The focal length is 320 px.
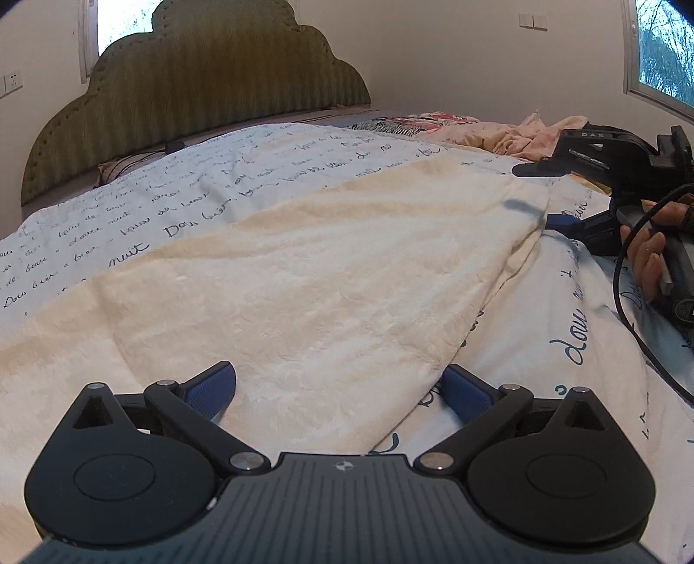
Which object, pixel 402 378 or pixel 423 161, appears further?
pixel 423 161

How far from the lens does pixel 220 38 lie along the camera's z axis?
43.34 inches

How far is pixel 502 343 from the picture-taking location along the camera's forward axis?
0.490 feet

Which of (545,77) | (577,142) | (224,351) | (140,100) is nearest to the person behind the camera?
(224,351)

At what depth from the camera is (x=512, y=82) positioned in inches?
51.79

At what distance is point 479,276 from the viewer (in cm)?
19.6

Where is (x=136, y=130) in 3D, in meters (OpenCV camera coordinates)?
(-0.875, -0.681, 1.045)

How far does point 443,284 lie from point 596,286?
12.7 centimetres

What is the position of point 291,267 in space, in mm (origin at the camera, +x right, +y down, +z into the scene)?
(-34, -15, 213)

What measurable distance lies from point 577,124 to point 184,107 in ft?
5.08

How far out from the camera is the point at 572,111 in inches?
45.33

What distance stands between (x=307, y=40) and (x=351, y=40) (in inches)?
15.57

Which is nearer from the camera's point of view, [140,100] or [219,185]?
[219,185]

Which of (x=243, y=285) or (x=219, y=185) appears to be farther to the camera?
(x=219, y=185)

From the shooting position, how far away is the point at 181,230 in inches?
10.91

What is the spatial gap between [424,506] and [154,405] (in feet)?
0.25

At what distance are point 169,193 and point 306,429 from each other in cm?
38.8

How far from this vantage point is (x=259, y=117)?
1.50 metres

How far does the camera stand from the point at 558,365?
0.417 feet

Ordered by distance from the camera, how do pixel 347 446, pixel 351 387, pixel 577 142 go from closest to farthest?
pixel 347 446 → pixel 351 387 → pixel 577 142

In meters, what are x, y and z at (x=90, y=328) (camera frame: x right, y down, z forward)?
(-0.165, 0.024, 0.164)

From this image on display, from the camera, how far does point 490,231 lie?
0.24m

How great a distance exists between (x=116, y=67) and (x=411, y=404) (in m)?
1.53
